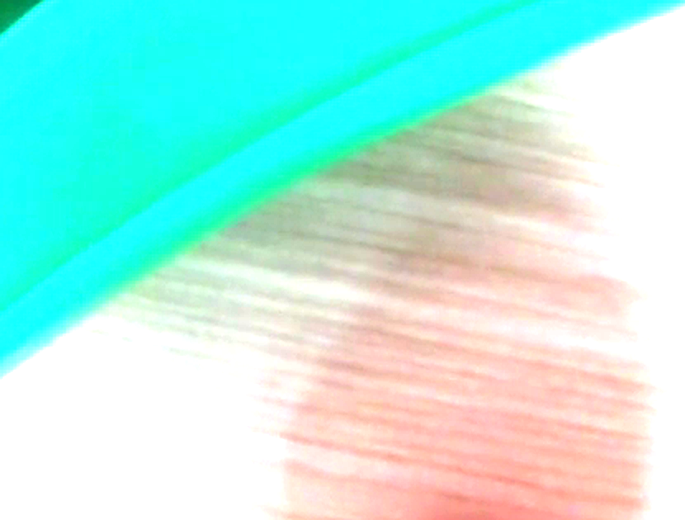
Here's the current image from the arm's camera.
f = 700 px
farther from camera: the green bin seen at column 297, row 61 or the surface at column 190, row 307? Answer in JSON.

{"value": "surface at column 190, row 307"}

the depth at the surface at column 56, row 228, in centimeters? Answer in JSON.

{"value_cm": 5.8}

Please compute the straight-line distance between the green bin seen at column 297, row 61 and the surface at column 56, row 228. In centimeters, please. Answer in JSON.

{"value_cm": 2.6}

